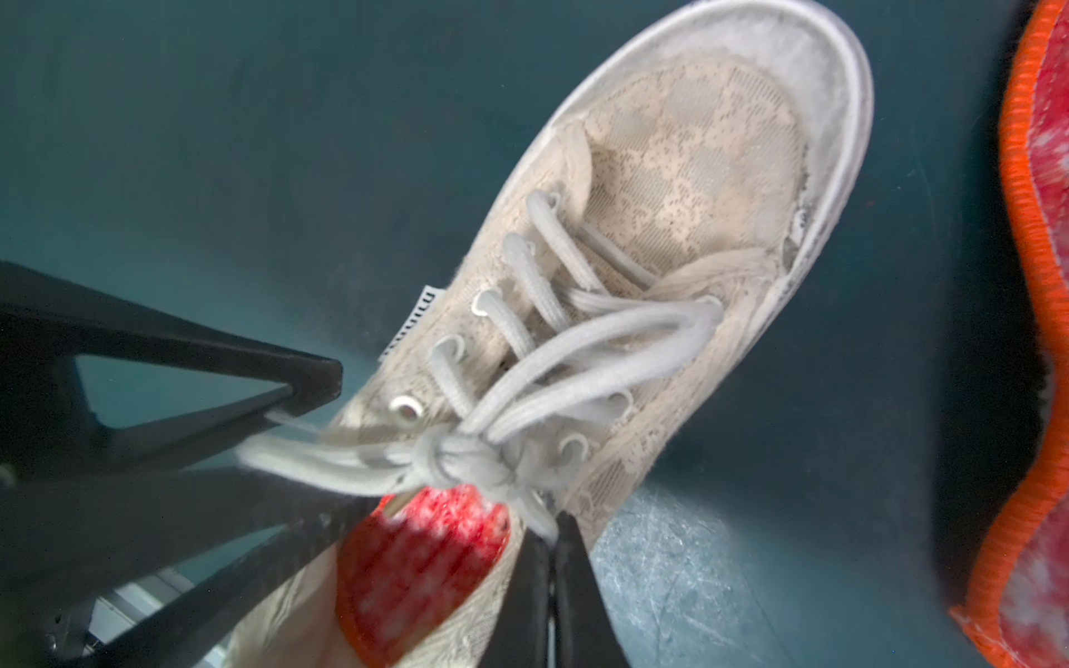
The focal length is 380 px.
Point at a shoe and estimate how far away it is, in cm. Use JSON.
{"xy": [666, 210], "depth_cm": 13.3}
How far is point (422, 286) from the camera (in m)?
0.179
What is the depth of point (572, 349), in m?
0.097
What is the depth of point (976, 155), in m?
0.129
